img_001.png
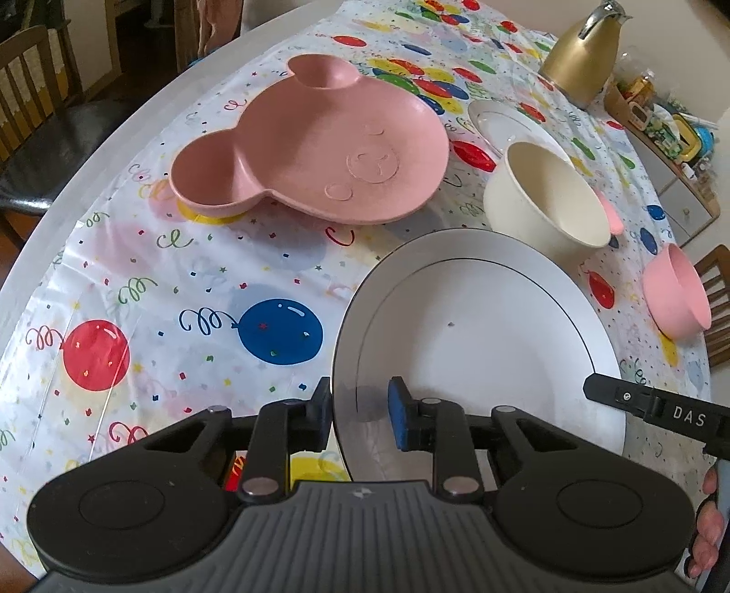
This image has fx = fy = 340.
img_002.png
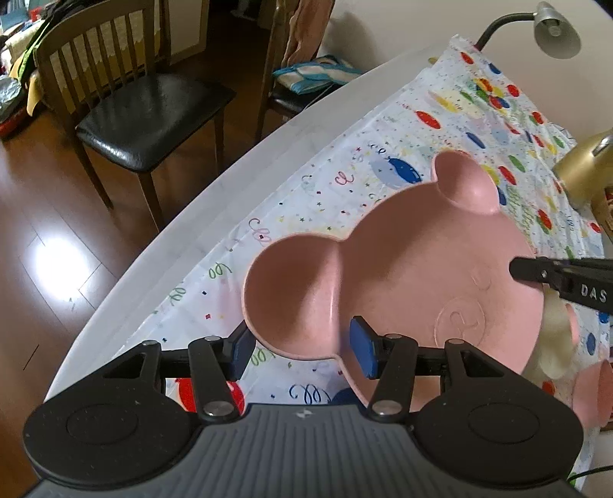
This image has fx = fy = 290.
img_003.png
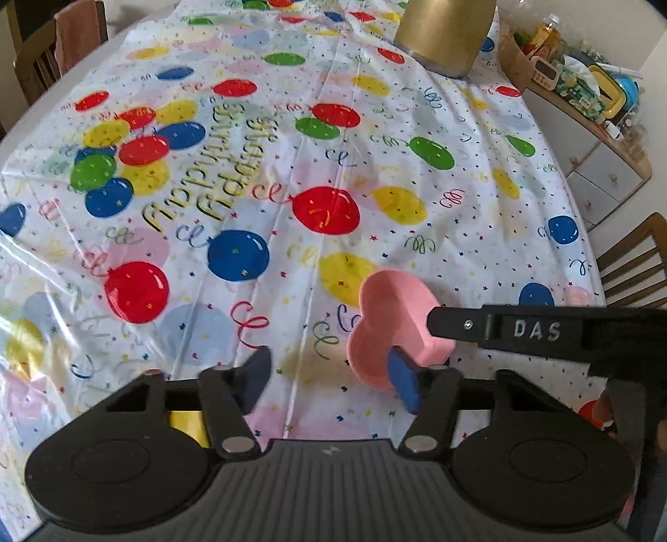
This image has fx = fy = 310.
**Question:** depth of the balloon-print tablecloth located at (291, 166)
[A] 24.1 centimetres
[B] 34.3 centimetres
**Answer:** [A]

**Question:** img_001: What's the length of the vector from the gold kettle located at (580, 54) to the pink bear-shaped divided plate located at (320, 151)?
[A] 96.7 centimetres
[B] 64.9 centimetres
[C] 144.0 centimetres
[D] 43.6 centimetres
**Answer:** [B]

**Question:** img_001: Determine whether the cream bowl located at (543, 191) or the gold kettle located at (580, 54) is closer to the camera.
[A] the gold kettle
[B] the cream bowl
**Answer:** [B]

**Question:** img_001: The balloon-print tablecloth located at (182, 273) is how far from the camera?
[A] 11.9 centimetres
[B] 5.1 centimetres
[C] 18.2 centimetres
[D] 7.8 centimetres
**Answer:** [C]

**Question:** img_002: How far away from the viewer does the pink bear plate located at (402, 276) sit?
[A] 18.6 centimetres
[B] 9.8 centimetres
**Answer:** [A]

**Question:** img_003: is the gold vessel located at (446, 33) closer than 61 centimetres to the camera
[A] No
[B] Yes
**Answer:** [B]

